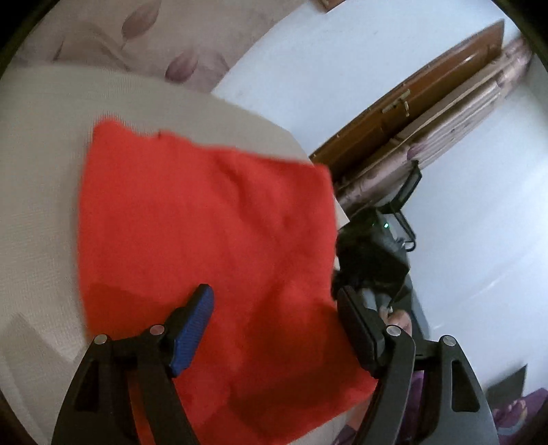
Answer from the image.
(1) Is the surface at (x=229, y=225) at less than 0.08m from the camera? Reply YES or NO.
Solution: NO
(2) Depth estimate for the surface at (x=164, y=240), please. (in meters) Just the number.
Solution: 0.128
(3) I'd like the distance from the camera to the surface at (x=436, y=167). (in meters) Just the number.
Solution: 1.187
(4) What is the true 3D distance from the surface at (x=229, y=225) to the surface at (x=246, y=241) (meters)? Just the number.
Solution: 0.018
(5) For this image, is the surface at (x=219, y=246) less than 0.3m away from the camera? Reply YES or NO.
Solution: YES
